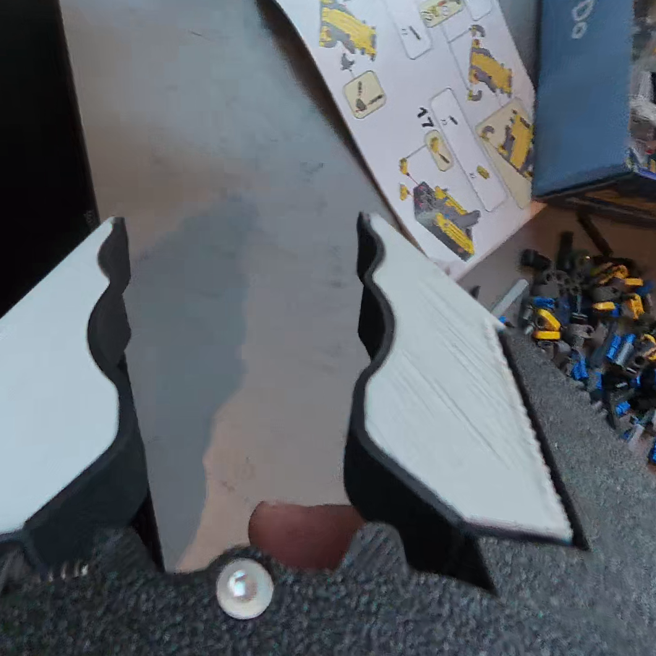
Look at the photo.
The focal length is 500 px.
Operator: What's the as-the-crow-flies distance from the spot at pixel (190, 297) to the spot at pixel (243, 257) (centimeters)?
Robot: It comes to 3.1 cm.
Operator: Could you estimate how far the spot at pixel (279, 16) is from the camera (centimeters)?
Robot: Somewhere near 22.8 cm.
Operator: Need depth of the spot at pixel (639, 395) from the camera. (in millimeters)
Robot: About 342 mm from the camera.
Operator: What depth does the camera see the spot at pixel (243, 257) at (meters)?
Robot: 0.225 m.
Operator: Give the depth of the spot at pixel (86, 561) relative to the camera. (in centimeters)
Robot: It's 6.8 cm away.
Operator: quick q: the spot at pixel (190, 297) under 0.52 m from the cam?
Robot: Yes.
